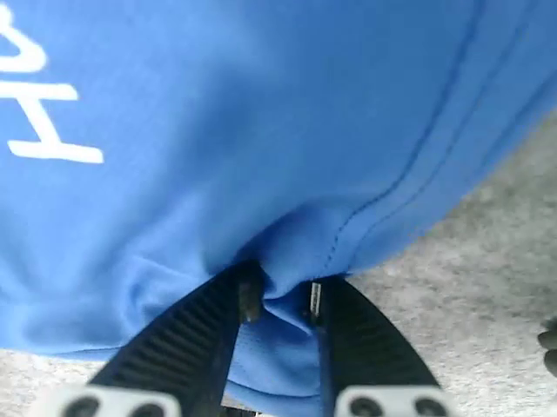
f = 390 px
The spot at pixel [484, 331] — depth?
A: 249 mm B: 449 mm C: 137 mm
C: 137 mm

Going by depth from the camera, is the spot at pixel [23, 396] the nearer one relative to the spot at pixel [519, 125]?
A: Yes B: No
B: No

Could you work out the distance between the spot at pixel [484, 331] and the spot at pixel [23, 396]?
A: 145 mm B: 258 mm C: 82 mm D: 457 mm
B: 258 mm

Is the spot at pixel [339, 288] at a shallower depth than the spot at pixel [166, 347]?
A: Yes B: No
B: No

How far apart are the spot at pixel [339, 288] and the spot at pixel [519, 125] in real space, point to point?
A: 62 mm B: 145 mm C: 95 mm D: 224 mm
A: 62 mm

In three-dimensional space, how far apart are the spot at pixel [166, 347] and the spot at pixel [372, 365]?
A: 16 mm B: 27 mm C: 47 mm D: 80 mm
C: 47 mm

